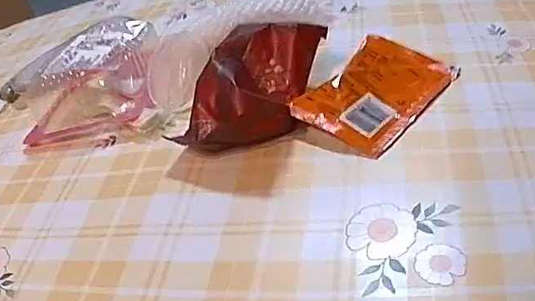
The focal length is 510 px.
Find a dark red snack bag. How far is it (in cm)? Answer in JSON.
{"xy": [257, 69], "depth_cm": 35.1}
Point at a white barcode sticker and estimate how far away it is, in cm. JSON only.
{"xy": [367, 114], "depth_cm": 33.0}
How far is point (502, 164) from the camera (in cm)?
28.6
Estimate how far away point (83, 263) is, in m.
0.303
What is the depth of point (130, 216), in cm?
32.5
